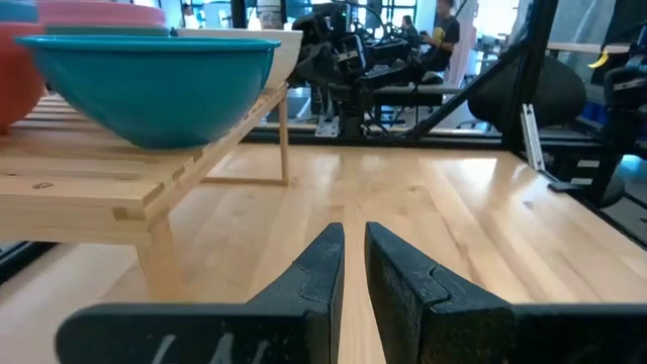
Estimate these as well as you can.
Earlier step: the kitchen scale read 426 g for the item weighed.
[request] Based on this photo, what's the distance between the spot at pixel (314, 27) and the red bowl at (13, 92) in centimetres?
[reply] It's about 44.9 centimeters.
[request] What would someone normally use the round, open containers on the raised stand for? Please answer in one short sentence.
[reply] They are normally used for holding, mixing or serving food.
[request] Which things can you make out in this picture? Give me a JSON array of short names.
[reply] ["bowls", "wooden slatted stand", "wooden tabletop", "black gripper fingers", "robotic equipment", "black metal frame", "cables", "person"]
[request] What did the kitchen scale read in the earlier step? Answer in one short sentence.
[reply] The kitchen scale read 426 g.
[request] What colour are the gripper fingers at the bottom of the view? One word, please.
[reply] Black
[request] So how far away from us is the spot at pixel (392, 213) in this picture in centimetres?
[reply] 47.4 centimeters.
